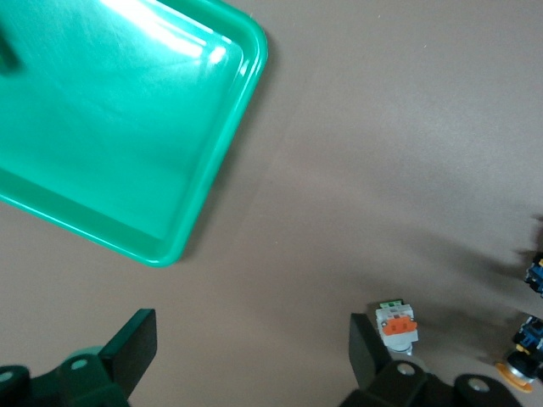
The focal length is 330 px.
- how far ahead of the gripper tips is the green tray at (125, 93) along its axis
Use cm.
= 15.5
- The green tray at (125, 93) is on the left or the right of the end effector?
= left
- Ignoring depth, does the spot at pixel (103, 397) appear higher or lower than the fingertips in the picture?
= lower
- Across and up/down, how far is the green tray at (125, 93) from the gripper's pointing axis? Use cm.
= left 12.9 / up 15.5
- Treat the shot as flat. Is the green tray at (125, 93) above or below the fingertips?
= above
